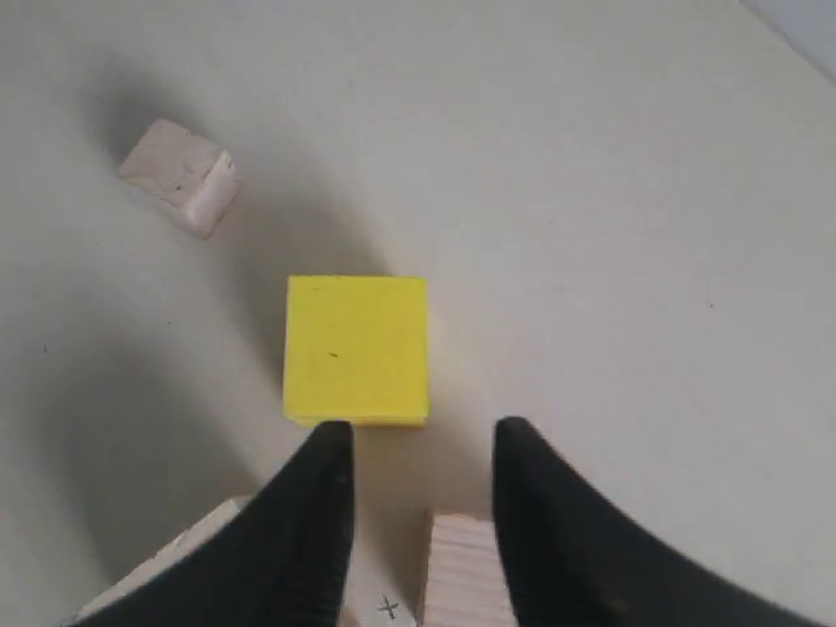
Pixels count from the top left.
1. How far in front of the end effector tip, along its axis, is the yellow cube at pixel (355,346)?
14.5 cm
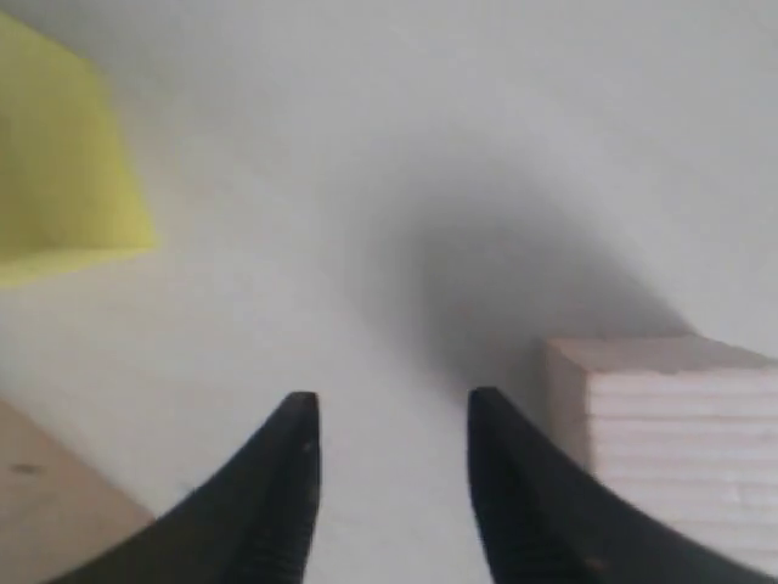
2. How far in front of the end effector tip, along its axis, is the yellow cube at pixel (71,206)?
4.8 cm
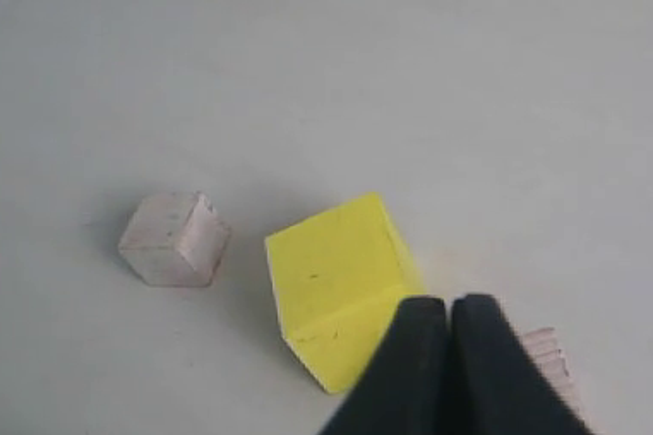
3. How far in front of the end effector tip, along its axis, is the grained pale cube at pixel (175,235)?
32.2 cm
